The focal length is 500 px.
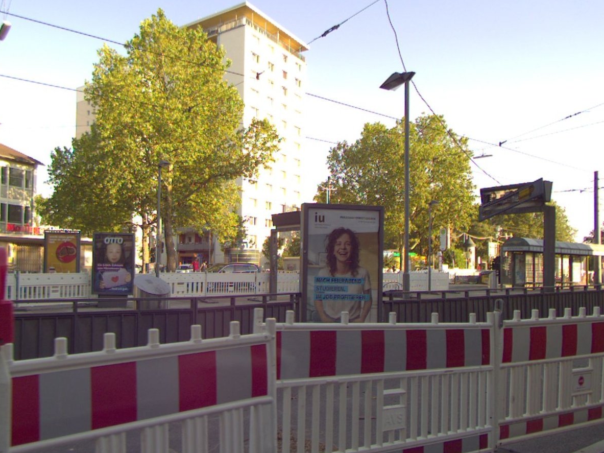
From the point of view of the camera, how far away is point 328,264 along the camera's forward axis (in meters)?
7.91

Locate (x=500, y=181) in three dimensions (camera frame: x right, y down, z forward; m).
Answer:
(4.80, -1.04, 13.08)

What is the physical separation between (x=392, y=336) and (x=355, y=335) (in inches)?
26.8

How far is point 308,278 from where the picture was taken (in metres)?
7.81

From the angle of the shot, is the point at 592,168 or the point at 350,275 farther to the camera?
the point at 592,168

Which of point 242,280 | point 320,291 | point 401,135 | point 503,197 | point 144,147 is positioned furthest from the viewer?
point 144,147

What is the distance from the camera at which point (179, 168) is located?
41.0 m

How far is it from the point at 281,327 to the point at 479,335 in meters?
4.07

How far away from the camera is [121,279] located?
15.0 metres

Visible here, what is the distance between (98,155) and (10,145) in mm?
22687

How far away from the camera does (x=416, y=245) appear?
7163cm

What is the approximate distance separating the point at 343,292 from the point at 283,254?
64524 mm

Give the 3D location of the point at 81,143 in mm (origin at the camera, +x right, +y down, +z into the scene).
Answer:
(-18907, -6877, 41688)

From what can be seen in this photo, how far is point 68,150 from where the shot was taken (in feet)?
135

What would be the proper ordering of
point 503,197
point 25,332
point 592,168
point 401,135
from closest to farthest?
point 25,332, point 401,135, point 503,197, point 592,168

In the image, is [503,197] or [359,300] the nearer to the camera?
[359,300]

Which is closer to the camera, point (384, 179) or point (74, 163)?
point (74, 163)

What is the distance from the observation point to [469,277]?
40.9 meters

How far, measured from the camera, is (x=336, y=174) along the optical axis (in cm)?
6194

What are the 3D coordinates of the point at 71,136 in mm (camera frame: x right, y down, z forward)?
(-19508, -7407, 41036)

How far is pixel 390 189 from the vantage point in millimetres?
54768

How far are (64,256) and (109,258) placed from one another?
5.96 m

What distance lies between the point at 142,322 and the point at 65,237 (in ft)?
53.4
